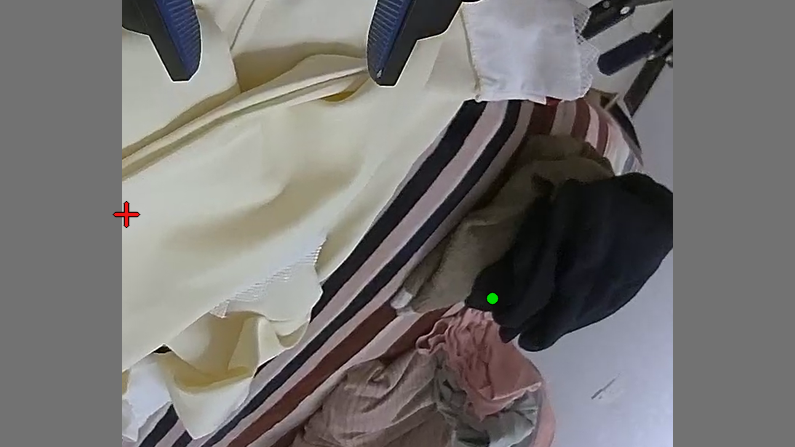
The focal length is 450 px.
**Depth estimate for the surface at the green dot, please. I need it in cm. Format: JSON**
{"value_cm": 50}

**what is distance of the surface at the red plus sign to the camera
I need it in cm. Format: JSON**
{"value_cm": 19}

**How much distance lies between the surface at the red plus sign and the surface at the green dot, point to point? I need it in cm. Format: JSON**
{"value_cm": 40}

